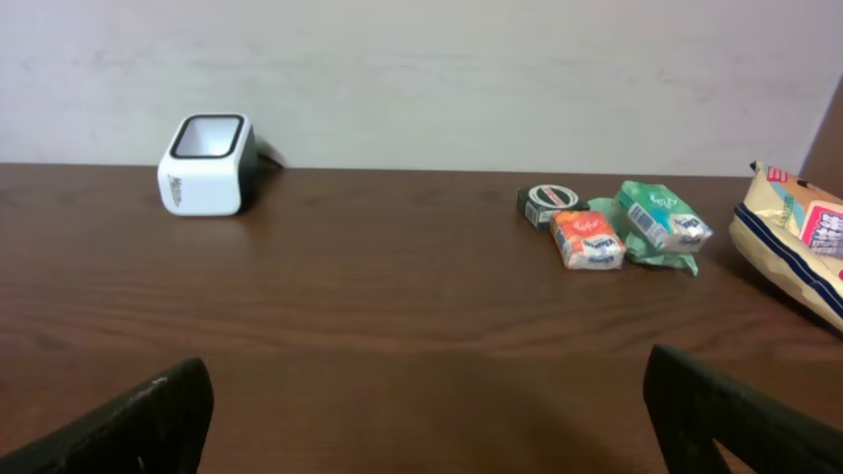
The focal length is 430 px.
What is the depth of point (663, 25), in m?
0.529
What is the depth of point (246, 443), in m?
0.259
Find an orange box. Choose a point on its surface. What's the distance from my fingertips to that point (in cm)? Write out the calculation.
Where the fingertips would meet: at (416, 391), depth ≈ 9.5 cm
Orange box: at (589, 244), depth ≈ 41.0 cm
Ahead = object depth - fingertip depth = 41.0 - 9.5 = 31.5 cm
Right of the fingertips ≈ 16.5 cm
Down from the fingertips ≈ -2.6 cm
Distance = √(ahead² + right² + down²) = √(31.5² + 16.5² + (-2.6)²) = 35.7 cm
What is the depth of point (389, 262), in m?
0.423
